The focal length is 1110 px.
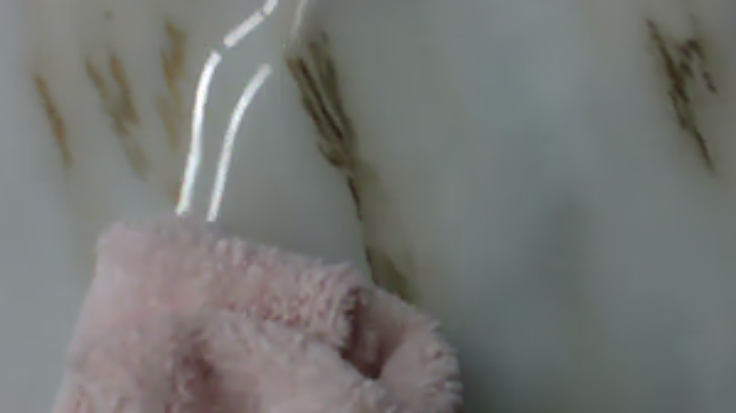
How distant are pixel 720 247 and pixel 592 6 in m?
0.07

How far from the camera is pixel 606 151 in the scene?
298 millimetres

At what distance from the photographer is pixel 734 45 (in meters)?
0.30

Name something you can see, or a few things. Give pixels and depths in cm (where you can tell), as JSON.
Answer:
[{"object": "cloth", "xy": [237, 382]}, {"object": "table", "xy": [717, 315], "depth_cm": 29.4}]

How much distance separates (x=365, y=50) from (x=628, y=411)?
0.387 feet

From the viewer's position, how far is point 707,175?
0.30 metres

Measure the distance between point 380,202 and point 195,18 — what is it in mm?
72

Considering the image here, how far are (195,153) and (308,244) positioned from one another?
1.56 inches

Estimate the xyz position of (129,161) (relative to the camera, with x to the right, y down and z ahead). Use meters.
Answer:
(-0.065, -0.012, 0.301)

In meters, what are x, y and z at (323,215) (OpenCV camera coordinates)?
(-0.012, 0.002, 0.298)

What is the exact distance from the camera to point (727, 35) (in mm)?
299

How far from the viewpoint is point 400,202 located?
11.73 inches

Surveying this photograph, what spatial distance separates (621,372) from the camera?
0.29 metres

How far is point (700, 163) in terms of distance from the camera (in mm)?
297

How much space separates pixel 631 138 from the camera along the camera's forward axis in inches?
11.72
